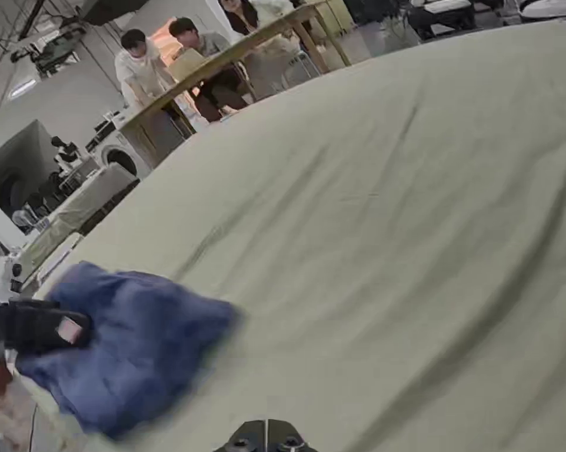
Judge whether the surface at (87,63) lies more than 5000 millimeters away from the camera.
yes
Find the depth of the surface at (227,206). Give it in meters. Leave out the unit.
0.498
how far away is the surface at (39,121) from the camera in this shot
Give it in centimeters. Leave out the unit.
571.8
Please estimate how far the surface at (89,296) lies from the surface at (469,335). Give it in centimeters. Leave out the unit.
33.0
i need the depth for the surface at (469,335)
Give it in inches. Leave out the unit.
6.4
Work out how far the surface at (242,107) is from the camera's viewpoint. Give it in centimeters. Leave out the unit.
278.9
